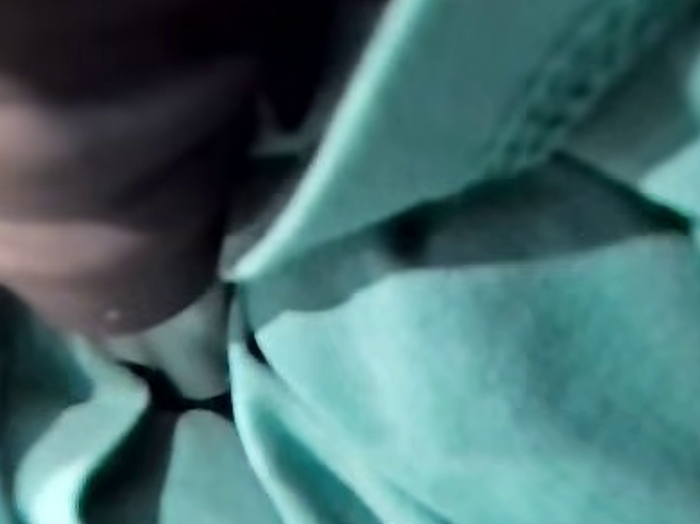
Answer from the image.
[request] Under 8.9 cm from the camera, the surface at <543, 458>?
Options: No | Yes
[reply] Yes
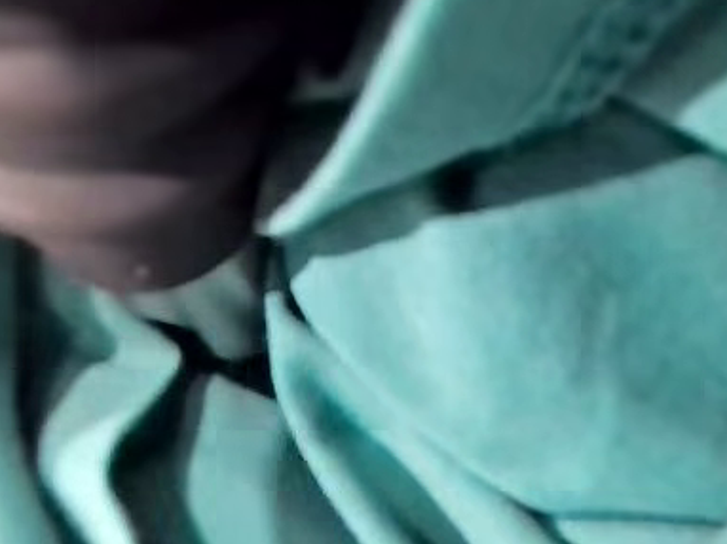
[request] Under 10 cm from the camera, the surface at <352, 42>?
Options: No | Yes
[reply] Yes
